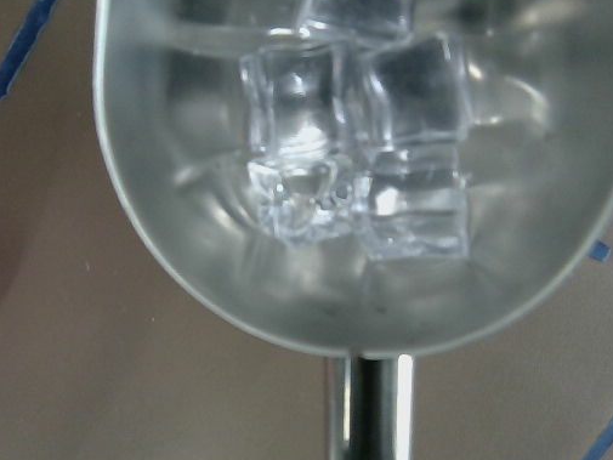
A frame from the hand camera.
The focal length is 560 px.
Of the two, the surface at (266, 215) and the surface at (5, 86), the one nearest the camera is the surface at (266, 215).
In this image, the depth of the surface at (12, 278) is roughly 30.2 centimeters.
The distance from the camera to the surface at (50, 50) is 28.2 centimeters.
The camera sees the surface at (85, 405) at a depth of 31.8 centimeters.
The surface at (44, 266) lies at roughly 30.2 centimeters from the camera.
